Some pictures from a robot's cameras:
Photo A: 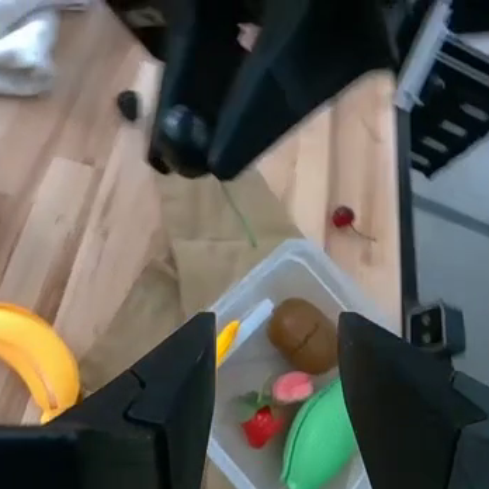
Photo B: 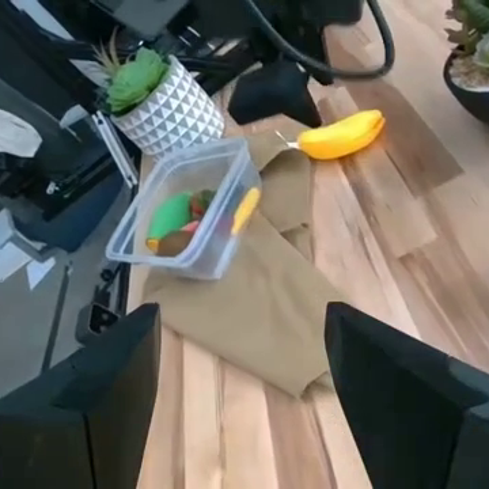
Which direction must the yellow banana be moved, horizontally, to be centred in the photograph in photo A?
right

